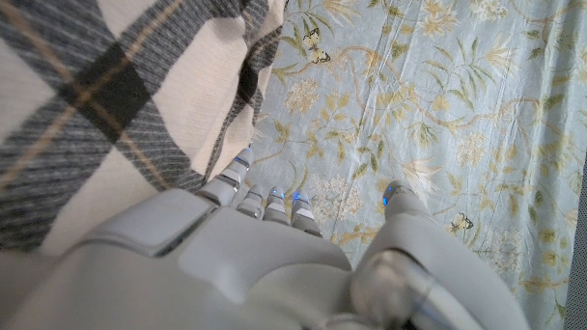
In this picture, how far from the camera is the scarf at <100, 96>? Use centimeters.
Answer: 11.5 cm
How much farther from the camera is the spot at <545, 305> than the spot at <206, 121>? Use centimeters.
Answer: 25.6 cm
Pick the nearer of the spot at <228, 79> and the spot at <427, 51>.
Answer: the spot at <228, 79>
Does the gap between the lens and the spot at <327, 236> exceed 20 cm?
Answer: yep
